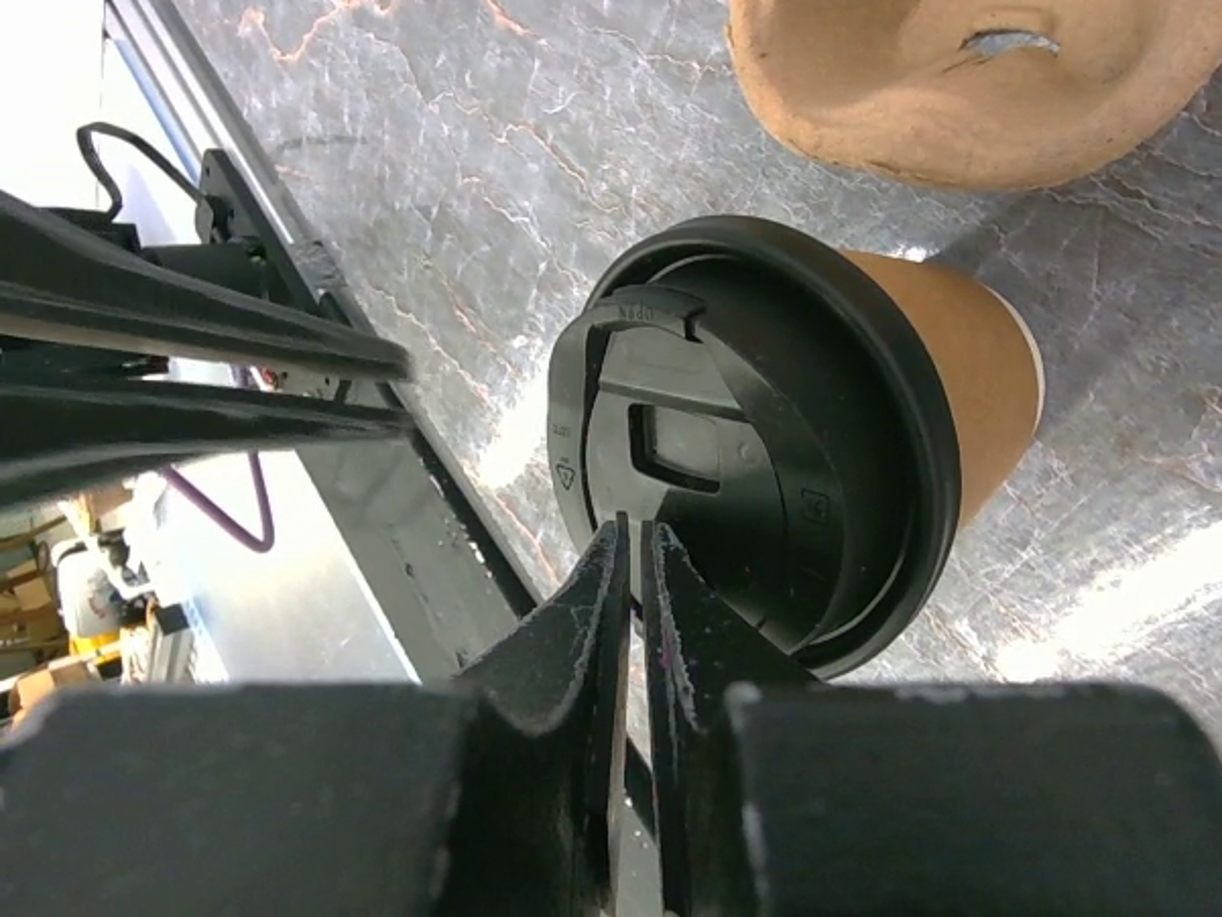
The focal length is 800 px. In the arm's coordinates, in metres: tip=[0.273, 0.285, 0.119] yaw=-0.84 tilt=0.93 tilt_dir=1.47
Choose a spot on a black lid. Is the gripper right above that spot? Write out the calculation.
Black lid: pixel (747, 397)
Where the gripper would land: (895, 438)
Offset right in the picture: about 0.029 m (measured in the arm's xy plane; from this camera angle, the point appears left of the landing spot)
Offset up in the picture: about 0.032 m
Picture right, in the arm's axes = (cos(yaw), sin(yaw)) = (cos(-0.84), sin(-0.84)) = (0.667, -0.745)
Picture up, in the arm's axes = (-sin(yaw), cos(yaw)) = (0.745, 0.667)
Move = offset right * picture right + offset up * picture up = 0.029 * (0.667, -0.745) + 0.032 * (0.745, 0.667) = (0.043, 0.000) m
Goal = tip + move = (0.273, 0.285) + (0.043, 0.000) = (0.316, 0.285) m
Length of the move = sqrt(0.043^2 + 0.000^2) = 0.043 m
Lined up (within 0.02 m)? 0.043 >= 0.02, so no
